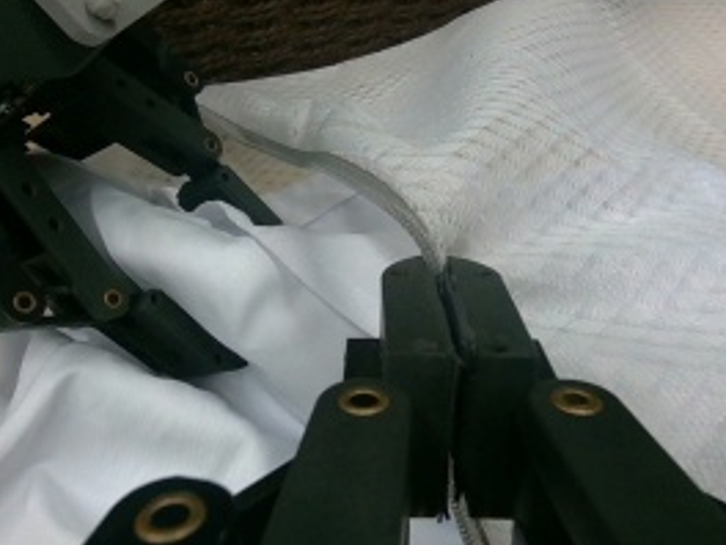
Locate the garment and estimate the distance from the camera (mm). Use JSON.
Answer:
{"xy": [78, 422], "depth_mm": 184}

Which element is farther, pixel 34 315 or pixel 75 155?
pixel 75 155

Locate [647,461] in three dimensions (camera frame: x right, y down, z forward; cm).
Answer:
(2.9, 1.9, 6.0)

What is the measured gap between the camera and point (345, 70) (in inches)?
11.84

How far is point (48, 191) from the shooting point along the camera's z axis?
0.15 m

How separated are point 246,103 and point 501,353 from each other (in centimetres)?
20.2

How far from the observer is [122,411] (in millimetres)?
183

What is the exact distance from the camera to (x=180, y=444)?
18.2cm

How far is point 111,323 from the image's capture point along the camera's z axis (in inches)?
6.59

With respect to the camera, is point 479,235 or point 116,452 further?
point 479,235

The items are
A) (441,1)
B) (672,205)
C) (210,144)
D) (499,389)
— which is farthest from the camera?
(441,1)

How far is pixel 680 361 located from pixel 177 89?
0.19m

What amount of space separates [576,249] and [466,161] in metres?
0.05

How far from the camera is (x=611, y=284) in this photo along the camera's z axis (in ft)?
0.70

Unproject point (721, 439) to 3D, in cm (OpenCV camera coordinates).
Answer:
(11.7, 5.4, 19.0)

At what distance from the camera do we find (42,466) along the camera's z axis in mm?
183

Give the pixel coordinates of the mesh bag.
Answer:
(694, 188)

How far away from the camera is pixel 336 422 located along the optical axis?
68 mm

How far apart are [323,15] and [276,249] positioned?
0.15 m
